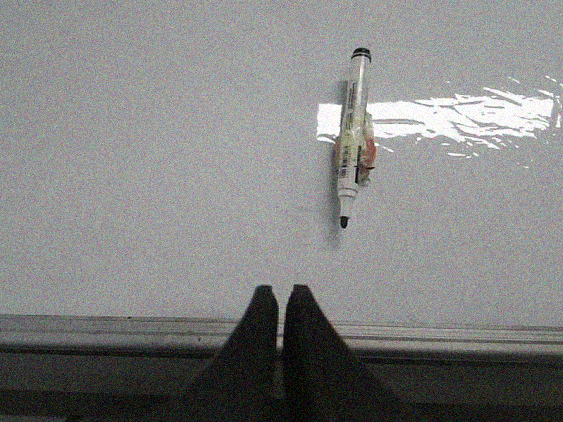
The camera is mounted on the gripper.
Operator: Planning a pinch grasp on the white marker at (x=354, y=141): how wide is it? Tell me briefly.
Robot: Probably around 1.6 centimetres.
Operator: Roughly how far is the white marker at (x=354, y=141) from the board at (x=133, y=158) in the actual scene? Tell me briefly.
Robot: The distance is about 16.3 centimetres.
